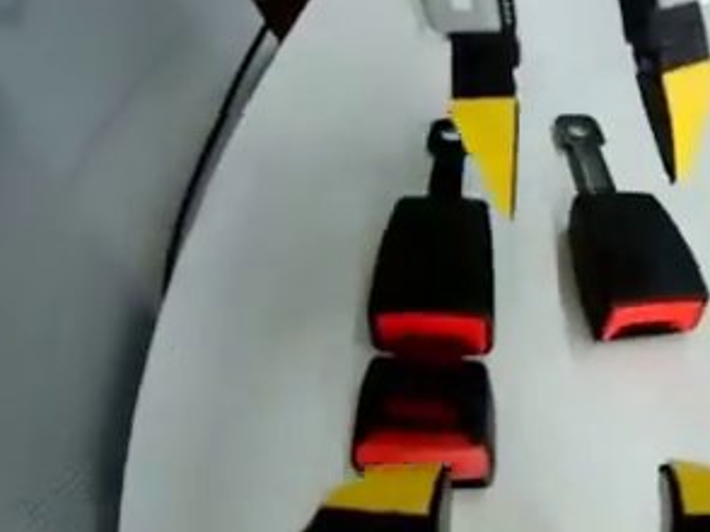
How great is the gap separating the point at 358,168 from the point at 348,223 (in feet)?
0.133

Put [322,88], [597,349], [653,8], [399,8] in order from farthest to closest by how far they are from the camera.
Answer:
[399,8]
[322,88]
[597,349]
[653,8]

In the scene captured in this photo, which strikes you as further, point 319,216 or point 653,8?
point 319,216

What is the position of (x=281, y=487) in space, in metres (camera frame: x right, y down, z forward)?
(-0.034, 0.084, 0.187)

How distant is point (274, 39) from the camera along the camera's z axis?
0.390 metres

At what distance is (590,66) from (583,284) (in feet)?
0.668

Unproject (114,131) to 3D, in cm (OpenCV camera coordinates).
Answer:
(-13.6, -6.7, 25.0)

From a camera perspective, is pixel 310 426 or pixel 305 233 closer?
pixel 310 426

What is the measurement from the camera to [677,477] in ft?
0.270

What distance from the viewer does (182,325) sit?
23.8 cm

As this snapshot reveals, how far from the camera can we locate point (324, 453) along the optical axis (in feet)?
0.632

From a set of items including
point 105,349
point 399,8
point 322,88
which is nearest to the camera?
point 105,349

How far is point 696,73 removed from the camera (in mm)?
130

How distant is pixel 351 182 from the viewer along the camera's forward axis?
277 mm

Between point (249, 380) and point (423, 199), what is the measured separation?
11.2 cm

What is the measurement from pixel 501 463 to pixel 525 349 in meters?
0.051

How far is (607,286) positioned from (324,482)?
136 millimetres

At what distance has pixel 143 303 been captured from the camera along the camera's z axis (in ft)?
0.875

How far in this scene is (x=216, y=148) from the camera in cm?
32.9

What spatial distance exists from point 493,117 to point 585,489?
0.139 m

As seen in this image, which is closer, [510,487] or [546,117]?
[510,487]

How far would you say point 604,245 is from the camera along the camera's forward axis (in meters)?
0.193

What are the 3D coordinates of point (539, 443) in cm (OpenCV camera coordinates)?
(6.7, 6.9, 17.9)
